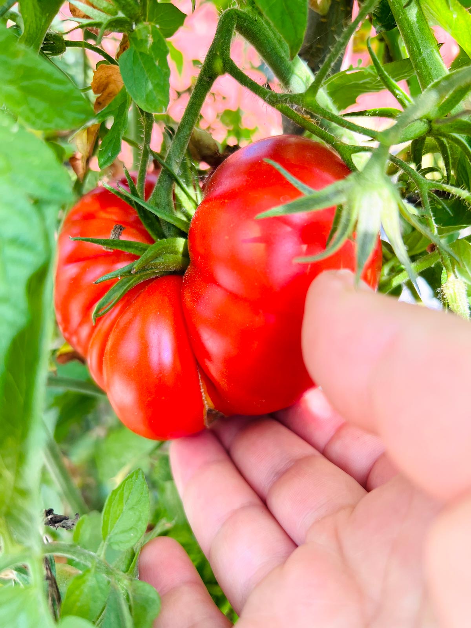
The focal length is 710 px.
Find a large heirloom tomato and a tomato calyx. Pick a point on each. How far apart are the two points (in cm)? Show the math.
Large heirloom tomato: at (213, 296), depth ~ 22.8 cm
Tomato calyx: at (143, 269), depth ~ 23.8 cm
Difference across the image ~ 2.6 cm
Depth difference = 23.8 - 22.8 = 1.0 cm
Distance = sqrt(difference across the image**2 + depth difference**2) = sqrt(2.6**2 + 1.0**2) = 2.8 cm
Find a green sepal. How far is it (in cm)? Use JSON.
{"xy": [311, 201], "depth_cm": 17.8}
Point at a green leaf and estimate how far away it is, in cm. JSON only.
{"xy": [147, 69], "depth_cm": 20.0}
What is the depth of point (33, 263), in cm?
15.9
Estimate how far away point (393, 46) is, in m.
0.279
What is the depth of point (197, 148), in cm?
28.3
